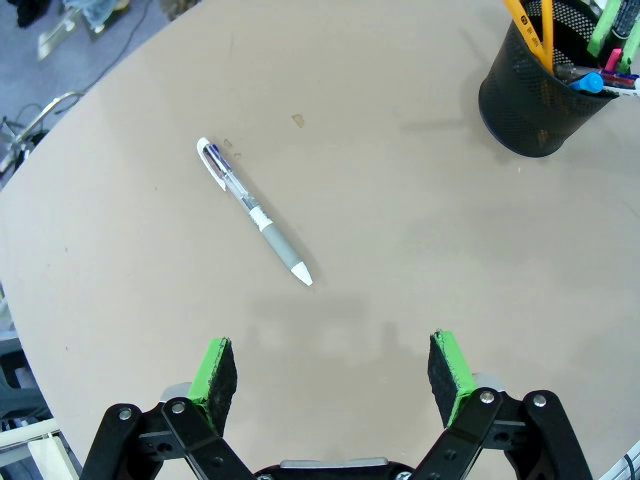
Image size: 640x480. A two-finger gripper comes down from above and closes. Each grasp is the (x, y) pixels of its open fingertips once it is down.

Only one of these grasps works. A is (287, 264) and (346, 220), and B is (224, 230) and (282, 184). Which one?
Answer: B

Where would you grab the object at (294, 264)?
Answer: [[234, 220], [269, 191]]

